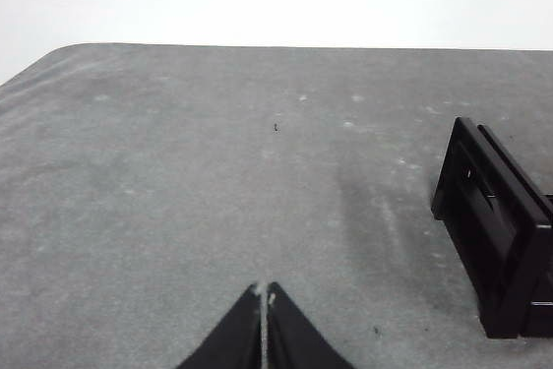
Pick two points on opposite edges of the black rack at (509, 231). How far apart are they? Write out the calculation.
True size ≈ 11.2 cm
Edges: (501, 144), (501, 337)
Apparent size = 337 − 144 = 193 px
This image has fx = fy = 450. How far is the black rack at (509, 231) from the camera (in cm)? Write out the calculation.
Distance from the camera = focal length × true size / apparent size = 450 × 11.2 / 193 = 26.1 cm
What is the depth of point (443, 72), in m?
0.603
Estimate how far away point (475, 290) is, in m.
0.280
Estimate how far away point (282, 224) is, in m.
0.334
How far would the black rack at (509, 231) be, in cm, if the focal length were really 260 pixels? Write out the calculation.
Distance from the camera = focal length × true size / apparent size = 260 × 11.2 / 193 = 15.1 cm
